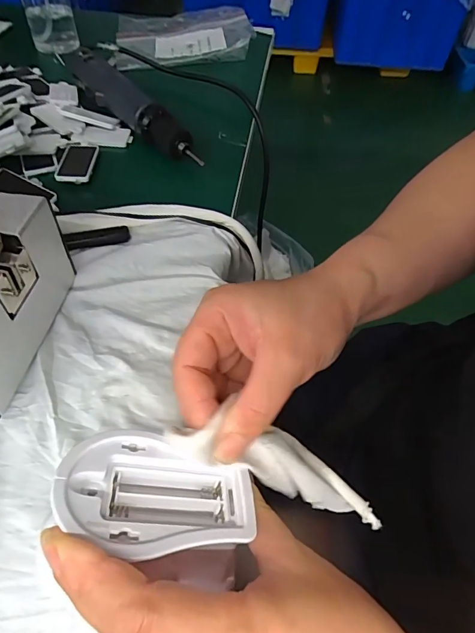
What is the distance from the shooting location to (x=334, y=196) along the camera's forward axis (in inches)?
66.52

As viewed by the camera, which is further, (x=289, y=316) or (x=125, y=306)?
(x=125, y=306)

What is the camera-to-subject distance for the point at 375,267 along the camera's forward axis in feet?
0.832

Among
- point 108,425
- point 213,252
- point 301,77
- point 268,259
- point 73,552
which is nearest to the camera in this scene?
point 73,552

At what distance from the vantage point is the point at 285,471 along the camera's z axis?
0.227m

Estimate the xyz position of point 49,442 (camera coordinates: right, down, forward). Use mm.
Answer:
(-115, 77, 257)

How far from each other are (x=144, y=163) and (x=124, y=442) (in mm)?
353

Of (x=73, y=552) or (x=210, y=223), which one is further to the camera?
(x=210, y=223)

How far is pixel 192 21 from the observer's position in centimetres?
66.5

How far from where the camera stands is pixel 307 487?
0.226 metres

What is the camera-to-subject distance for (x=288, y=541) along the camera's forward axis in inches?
7.82

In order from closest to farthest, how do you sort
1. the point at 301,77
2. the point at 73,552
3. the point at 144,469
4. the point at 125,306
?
the point at 73,552
the point at 144,469
the point at 125,306
the point at 301,77

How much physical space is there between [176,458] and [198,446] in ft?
0.055

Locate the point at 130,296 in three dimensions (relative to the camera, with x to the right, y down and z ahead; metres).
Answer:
(-0.084, -0.016, 0.328)

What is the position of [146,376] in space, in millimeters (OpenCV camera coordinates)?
(-62, 41, 285)

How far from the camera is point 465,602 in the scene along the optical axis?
0.192 metres

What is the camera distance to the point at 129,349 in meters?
0.302

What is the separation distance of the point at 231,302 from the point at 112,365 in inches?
4.54

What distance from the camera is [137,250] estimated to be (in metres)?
0.348

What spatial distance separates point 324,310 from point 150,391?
12.9 centimetres

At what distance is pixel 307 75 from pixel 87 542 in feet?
7.893

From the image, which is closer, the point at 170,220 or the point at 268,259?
the point at 170,220

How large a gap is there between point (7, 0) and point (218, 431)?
2.409 feet
